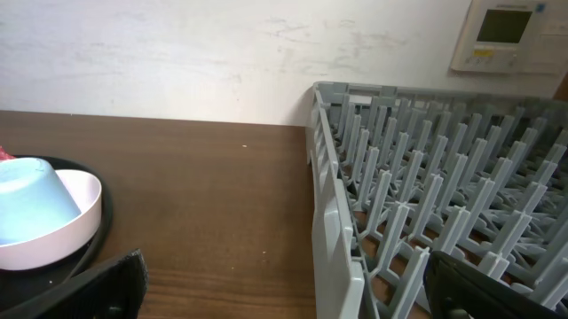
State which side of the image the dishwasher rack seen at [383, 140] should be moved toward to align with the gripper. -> Left
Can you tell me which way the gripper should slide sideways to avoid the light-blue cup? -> Right
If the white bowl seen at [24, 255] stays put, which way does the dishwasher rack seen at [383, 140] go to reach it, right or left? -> Left
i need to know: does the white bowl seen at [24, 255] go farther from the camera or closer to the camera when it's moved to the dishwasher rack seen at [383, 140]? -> Farther
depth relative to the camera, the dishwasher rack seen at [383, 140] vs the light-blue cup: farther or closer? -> Farther
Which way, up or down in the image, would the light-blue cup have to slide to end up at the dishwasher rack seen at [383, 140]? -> Up
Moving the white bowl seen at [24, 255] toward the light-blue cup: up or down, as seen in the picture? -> Up
